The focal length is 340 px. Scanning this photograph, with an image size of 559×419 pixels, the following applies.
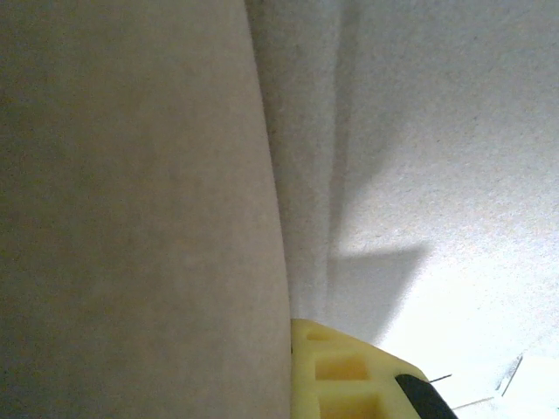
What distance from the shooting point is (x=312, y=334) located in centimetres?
8.2

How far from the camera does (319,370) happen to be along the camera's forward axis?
0.070 metres

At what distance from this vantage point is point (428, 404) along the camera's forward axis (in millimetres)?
55

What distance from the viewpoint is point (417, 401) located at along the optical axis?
0.183 ft

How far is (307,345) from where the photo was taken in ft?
0.250

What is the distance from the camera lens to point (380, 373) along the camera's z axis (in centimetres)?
6.4

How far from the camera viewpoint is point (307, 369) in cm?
6.6

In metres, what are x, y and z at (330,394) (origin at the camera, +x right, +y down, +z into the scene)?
(0.008, 0.032, 0.059)

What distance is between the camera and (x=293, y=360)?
0.070 metres

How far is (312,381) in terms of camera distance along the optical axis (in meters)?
0.062
